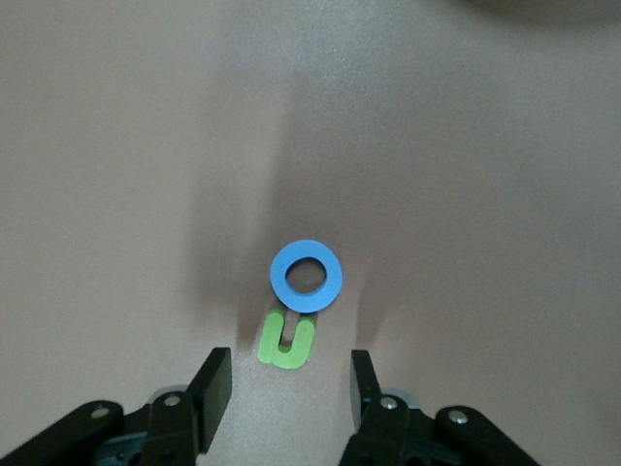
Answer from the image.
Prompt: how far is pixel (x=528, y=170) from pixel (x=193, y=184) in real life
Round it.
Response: About 15 centimeters apart.

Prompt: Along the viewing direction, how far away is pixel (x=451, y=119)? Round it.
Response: Pixel (x=451, y=119) sits about 17 centimeters away.

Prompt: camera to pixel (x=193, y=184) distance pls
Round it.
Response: Estimated at 18 centimeters.

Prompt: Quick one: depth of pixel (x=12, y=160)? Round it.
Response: About 18 centimeters.

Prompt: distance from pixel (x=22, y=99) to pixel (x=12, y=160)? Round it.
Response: Roughly 3 centimeters in a straight line.

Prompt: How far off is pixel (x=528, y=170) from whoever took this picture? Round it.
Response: Somewhere near 17 centimeters.

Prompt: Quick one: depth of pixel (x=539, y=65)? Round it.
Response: Roughly 17 centimeters.

